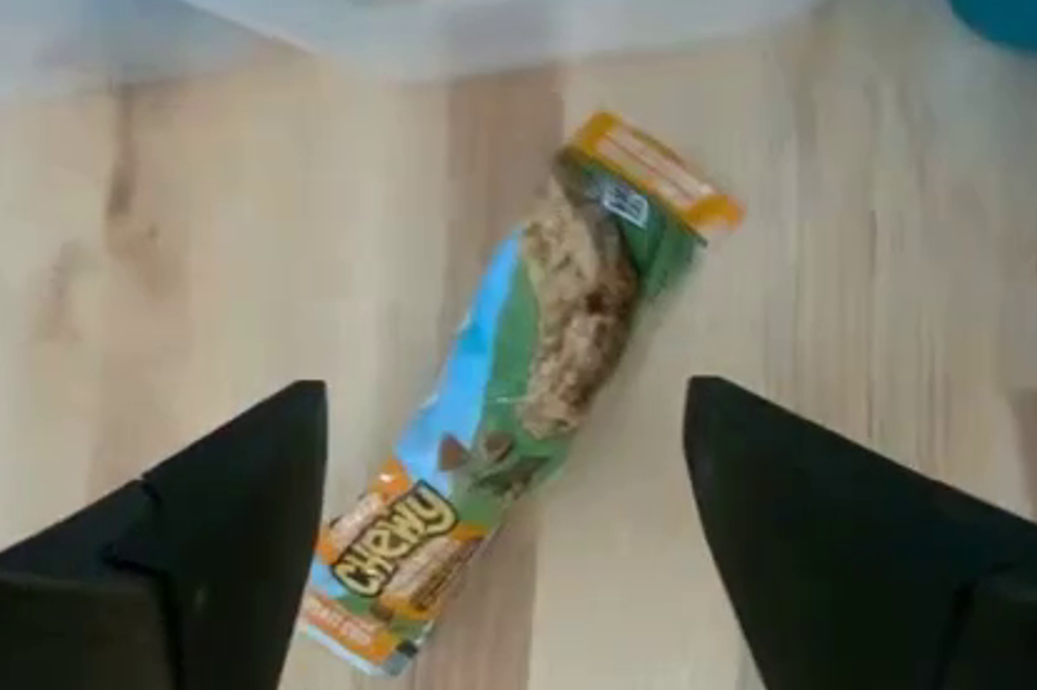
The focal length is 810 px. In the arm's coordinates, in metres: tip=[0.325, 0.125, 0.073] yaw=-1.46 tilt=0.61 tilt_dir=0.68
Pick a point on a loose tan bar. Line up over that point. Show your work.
Loose tan bar: pixel (513, 393)
Spot straight below the gripper: (611, 413)
Error right in the picture ≈ -0.017 m
Error up in the picture ≈ 0.005 m
Picture right, in the arm's axes = (cos(yaw), sin(yaw)) = (cos(-1.46), sin(-1.46)) = (0.111, -0.994)
Picture up, in the arm's axes = (-sin(yaw), cos(yaw)) = (0.994, 0.111)
Move = error right × picture right + error up × picture up = -0.017 × (0.111, -0.994) + 0.005 × (0.994, 0.111) = (0.003, 0.017) m
Target = tip + move = (0.325, 0.125) + (0.003, 0.017) = (0.328, 0.142) m
Distance to move = √(0.003² + 0.017²) = 0.017 m
Lined up before moving (within 0.02 m)? 0.017 < 0.02, so yes
